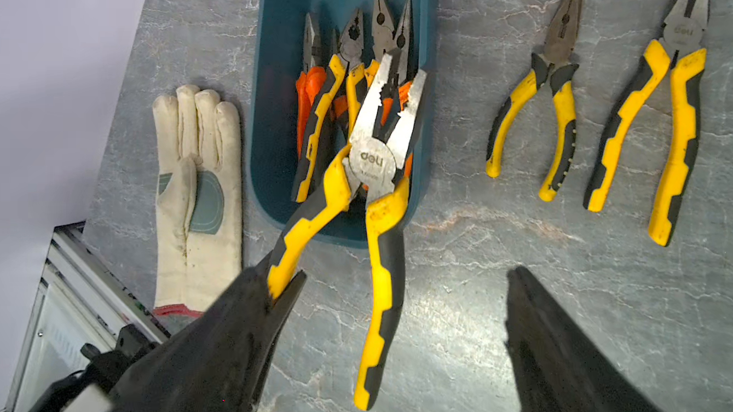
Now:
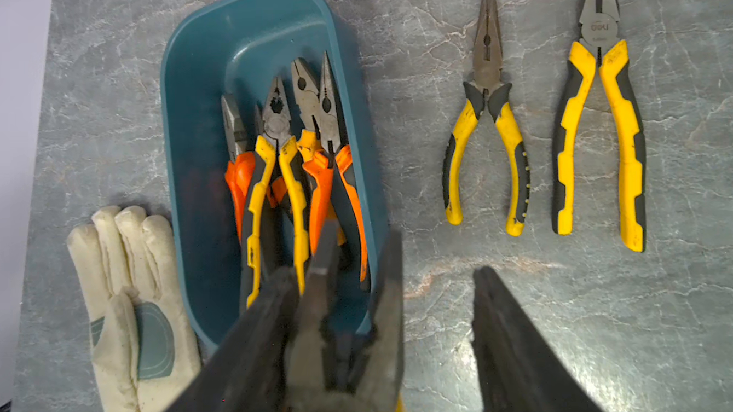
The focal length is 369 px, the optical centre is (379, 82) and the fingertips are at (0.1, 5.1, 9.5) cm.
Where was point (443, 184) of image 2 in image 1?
[489, 140]
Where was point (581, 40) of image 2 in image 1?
[660, 39]
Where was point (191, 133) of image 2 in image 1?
[275, 39]
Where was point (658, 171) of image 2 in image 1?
[703, 181]
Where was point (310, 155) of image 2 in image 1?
[374, 82]
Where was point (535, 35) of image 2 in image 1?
[614, 25]
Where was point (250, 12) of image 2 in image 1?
out of view
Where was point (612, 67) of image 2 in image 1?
[685, 71]
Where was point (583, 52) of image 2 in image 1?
[660, 51]
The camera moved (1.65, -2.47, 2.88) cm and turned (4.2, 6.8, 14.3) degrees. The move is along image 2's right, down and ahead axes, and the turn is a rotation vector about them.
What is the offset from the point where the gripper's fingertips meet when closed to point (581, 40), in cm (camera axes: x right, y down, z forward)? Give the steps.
In image 1: (660, 39)
Lens distortion: small
Corrected for the turn = (660, 39) rotated by (-4.2, -6.8, -14.3) degrees = (580, 11)
Parallax in y = 11 - 40 = -29 px
Pixels from centre = 11 - 82 = -71 px
Depth = (focal length * move down - pixels from centre * move ahead) / parallax = (369 * (-2.47) - (-71) * 2.88) / (-29) = (-911.43 - (-204.48)) / (-29) = -706.95 / (-29) = 24.4 cm
Right of the camera ~ 13.3 cm
Down from the camera ~ -2.6 cm
Offset = (right, down, depth) - fingertips = (13.3, -2.6, 24.4) - (0.1, 5.1, 9.5) = (13.2, -7.7, 14.9) cm
Between the fingers? no
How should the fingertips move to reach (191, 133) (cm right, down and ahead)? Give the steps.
In image 1: (275, 39)
Lens distortion: small, but non-square pixels can throw off triangulation
Depth by eye ~ 30.9 cm
Right of the camera ~ -15.8 cm
Down from the camera ~ 4.0 cm
Offset = (right, down, depth) - fingertips = (-15.8, 4.0, 30.9) - (0.1, 5.1, 9.5) = (-15.9, -1.1, 21.4) cm
Between the fingers? no
